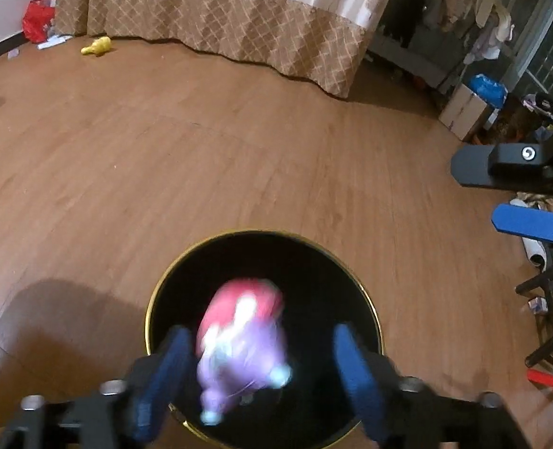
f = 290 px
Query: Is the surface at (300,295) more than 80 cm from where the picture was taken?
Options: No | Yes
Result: No
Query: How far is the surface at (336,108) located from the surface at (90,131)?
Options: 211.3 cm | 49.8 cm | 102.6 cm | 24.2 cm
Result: 102.6 cm
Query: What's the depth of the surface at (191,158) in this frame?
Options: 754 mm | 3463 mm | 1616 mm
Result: 754 mm
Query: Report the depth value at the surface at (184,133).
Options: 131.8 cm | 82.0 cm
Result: 82.0 cm
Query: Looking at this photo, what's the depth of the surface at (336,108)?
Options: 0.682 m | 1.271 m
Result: 1.271 m
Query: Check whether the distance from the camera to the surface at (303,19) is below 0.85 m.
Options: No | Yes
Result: No
